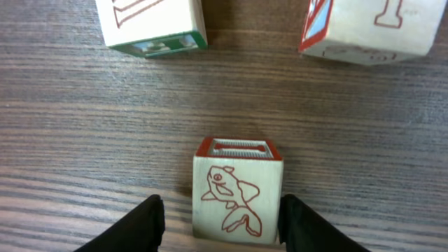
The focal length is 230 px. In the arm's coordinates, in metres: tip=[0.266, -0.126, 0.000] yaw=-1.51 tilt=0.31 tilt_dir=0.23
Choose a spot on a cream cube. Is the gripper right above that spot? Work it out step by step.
Cream cube: at (236, 164)
Going straight down, the gripper lands at: (221, 207)
Offset right in the picture ~ 0.006 m
Offset up in the picture ~ 0.024 m
Picture right, in the arm's axes = (cos(yaw), sin(yaw)) = (cos(-1.51), sin(-1.51)) = (0.061, -0.998)
Picture up, in the arm's axes = (-sin(yaw), cos(yaw)) = (0.998, 0.061)
Move = offset right * picture right + offset up * picture up = 0.006 * (0.061, -0.998) + 0.024 * (0.998, 0.061) = (0.024, -0.005) m
Target = tip + move = (0.266, -0.126) + (0.024, -0.005) = (0.290, -0.131) m
Distance to move = sqrt(0.024**2 + (-0.005)**2) = 0.025 m
Lined up (within 0.02 m)? 0.025 >= 0.02, so no
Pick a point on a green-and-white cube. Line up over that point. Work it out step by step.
Green-and-white cube: at (151, 27)
Going straight down, the gripper lands at: (221, 207)
Offset right in the picture ~ -0.020 m
Offset up in the picture ~ 0.066 m
Picture right, in the arm's axes = (cos(yaw), sin(yaw)) = (cos(-1.51), sin(-1.51)) = (0.061, -0.998)
Picture up, in the arm's axes = (-sin(yaw), cos(yaw)) = (0.998, 0.061)
Move = offset right * picture right + offset up * picture up = -0.020 * (0.061, -0.998) + 0.066 * (0.998, 0.061) = (0.065, 0.024) m
Target = tip + move = (0.266, -0.126) + (0.065, 0.024) = (0.331, -0.102) m
Distance to move = sqrt(0.065**2 + 0.024**2) = 0.069 m
Lined up to begin with (within 0.02 m)? 0.069 >= 0.02, so no
